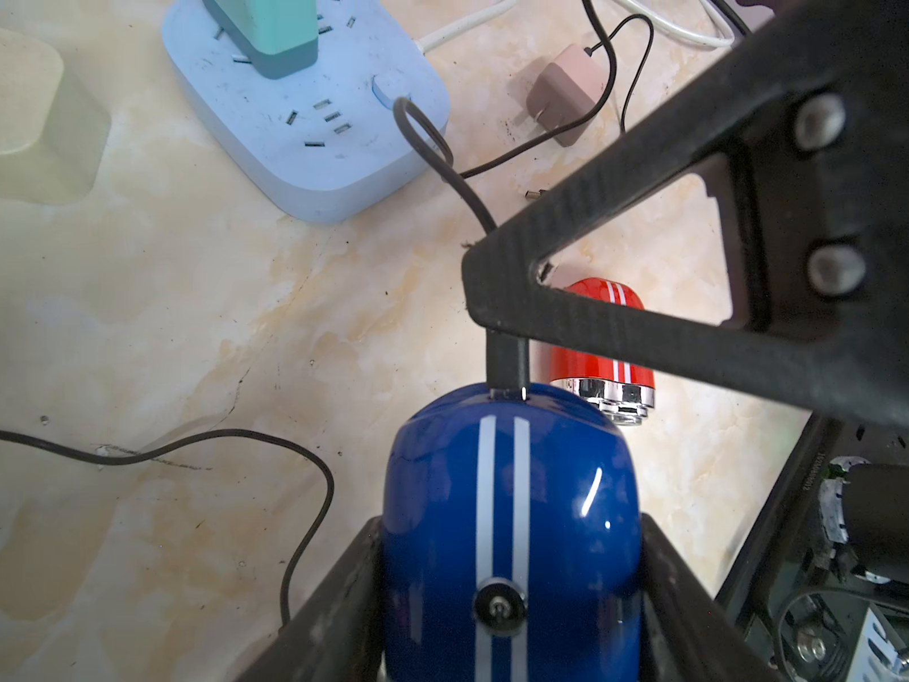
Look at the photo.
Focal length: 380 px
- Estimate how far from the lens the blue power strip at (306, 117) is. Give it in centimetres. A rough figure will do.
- 16 centimetres.
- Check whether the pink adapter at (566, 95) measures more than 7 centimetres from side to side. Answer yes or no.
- No.
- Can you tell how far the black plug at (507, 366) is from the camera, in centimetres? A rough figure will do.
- 8 centimetres.
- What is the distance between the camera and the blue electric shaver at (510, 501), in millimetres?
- 71 millimetres.
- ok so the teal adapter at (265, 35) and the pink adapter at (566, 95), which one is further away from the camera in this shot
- The pink adapter.
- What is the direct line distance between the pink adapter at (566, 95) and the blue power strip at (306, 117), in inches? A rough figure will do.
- 6 inches.
